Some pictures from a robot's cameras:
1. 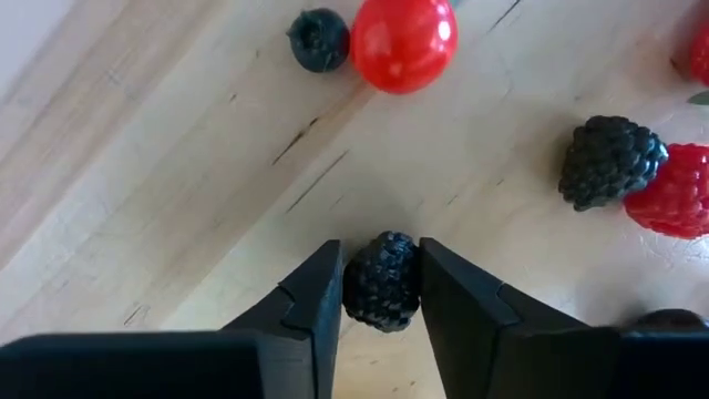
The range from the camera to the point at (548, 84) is 10.5 cm.
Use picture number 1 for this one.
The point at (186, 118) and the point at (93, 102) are 2.4 cm apart.
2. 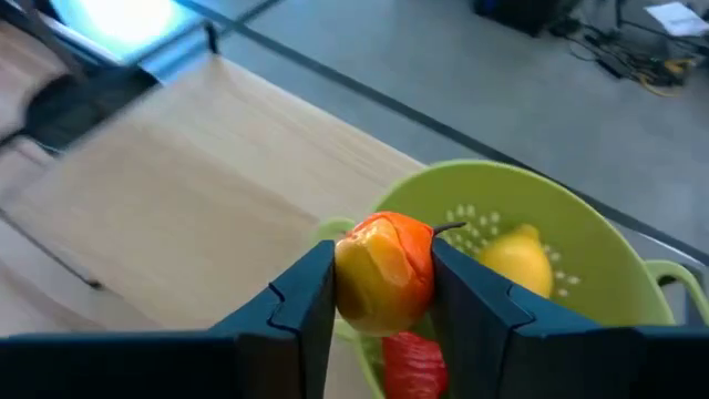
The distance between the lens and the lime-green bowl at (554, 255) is 21.6 cm.
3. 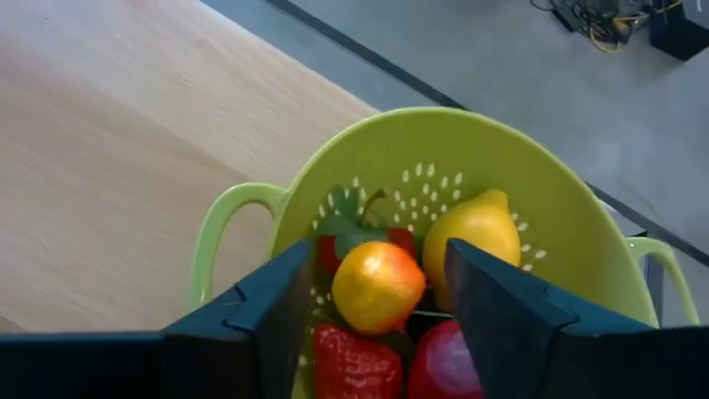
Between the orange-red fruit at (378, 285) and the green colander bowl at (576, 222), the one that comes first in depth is the orange-red fruit.
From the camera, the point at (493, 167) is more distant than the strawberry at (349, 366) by 4.3 cm.
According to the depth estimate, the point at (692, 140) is 210.6 cm from the camera.
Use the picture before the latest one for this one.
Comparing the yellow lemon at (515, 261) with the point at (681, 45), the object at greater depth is the point at (681, 45).
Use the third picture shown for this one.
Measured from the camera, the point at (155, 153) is 18.8 cm away.
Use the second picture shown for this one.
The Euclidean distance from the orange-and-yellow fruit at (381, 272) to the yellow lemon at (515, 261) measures 13.3 cm.
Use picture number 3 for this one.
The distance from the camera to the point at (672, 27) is 227.2 cm.
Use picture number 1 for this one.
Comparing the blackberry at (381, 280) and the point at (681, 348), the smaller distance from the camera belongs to the point at (681, 348).
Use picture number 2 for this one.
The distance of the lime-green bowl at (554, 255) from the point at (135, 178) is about 27.5 cm.
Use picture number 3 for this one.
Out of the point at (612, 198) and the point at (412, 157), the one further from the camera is the point at (612, 198).
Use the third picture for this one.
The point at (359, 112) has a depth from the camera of 23.4 cm.
